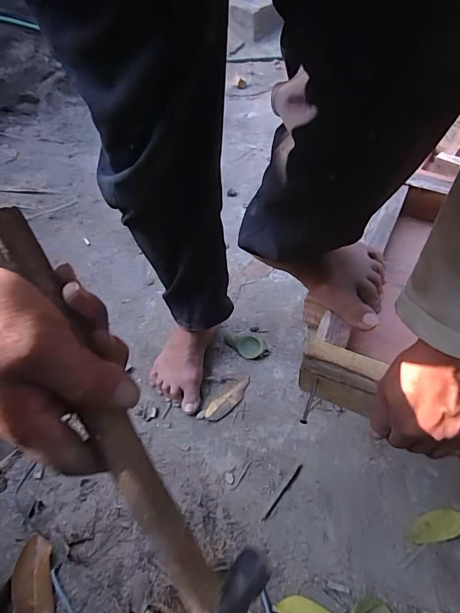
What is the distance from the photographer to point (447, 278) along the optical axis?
309 millimetres

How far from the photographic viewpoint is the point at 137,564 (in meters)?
0.579

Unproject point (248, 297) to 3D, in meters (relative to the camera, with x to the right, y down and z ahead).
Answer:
(0.049, -0.020, 0.971)

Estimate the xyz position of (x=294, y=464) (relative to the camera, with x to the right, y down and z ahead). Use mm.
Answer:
(121, 289, 724)

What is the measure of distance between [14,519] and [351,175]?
2.149ft

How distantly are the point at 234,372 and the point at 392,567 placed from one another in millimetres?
437

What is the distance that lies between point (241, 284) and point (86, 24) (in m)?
0.655

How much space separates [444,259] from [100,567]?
0.584 meters

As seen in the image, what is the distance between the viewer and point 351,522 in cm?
66.1

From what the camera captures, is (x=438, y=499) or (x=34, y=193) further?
(x=34, y=193)

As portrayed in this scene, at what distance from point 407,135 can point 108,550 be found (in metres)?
0.641

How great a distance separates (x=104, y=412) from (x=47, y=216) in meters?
1.099

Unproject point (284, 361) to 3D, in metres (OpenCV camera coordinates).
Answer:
(0.121, 0.118, 0.857)

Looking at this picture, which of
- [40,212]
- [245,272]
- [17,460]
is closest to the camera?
[17,460]

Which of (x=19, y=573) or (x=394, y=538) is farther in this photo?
(x=394, y=538)

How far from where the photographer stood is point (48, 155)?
4.525ft

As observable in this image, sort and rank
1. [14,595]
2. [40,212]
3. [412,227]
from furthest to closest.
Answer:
1. [40,212]
2. [412,227]
3. [14,595]

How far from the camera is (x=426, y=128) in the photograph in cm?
29.8

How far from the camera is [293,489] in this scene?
697 mm

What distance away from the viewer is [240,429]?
77.1cm

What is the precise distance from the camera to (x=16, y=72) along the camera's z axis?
156.7 centimetres

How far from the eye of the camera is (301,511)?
676mm
